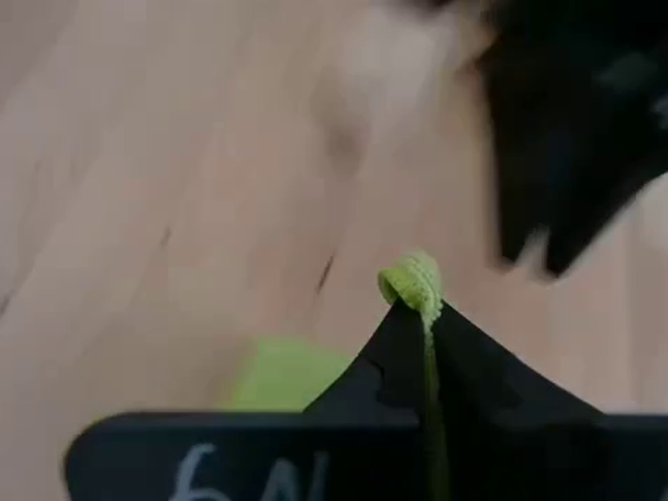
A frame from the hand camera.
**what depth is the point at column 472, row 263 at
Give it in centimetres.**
Somewhere near 29.7cm.

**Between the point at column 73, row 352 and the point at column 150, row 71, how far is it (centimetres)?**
I'd say 16.0cm.

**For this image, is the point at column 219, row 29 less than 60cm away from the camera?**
yes

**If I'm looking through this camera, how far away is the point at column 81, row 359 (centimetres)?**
Maybe 21.3cm.

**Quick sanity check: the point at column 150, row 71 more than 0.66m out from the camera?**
no

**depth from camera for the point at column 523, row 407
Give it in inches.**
Its depth is about 2.3in.

